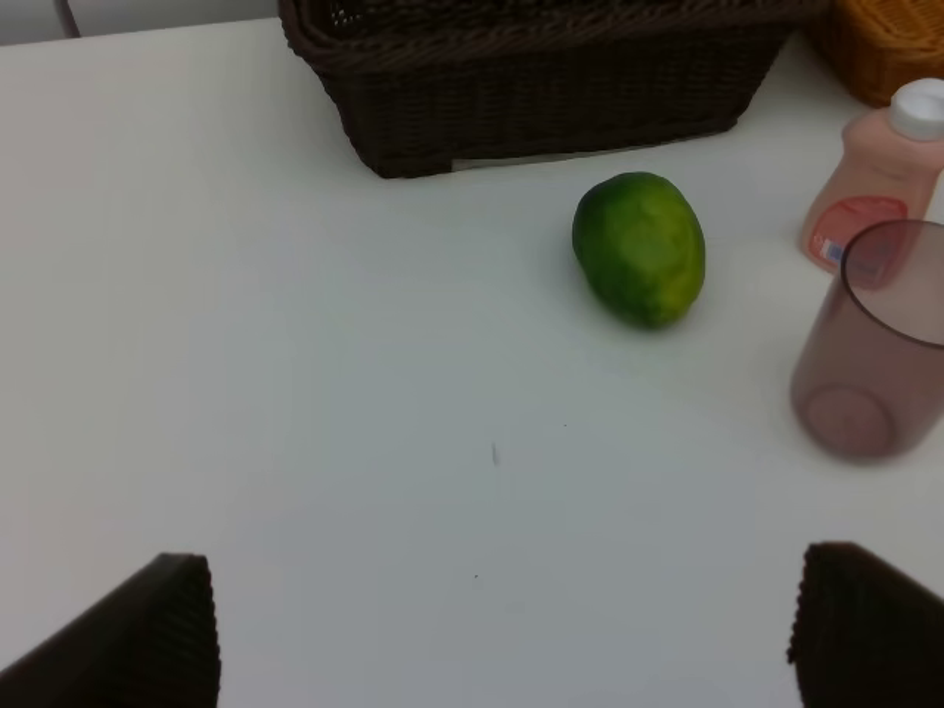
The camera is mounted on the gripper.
Query: The green fruit at (637,232) is how far from the translucent mauve cup at (866,391)?
Options: 0.129m | 0.081m
Result: 0.129m
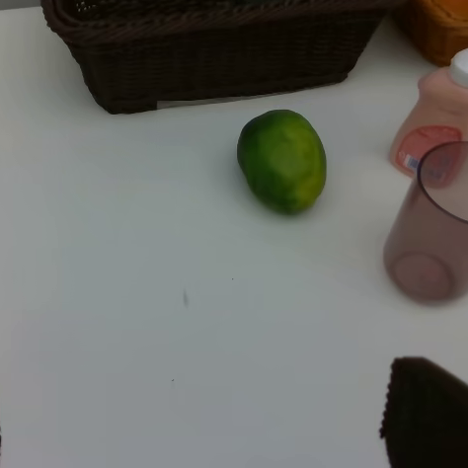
Query: The dark basket at (145,48) is how far from the pink white-capped bottle at (446,115)?
Options: 0.915m | 1.831m | 0.228m | 0.457m
Result: 0.228m
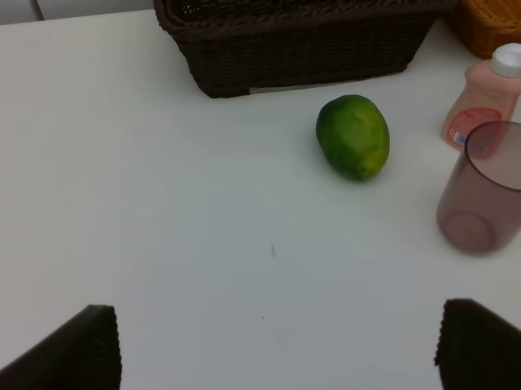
Query: The green fruit at (352,126) is how far from the dark basket at (241,45)?
Options: 0.132m | 0.045m | 0.064m | 0.092m
Result: 0.132m
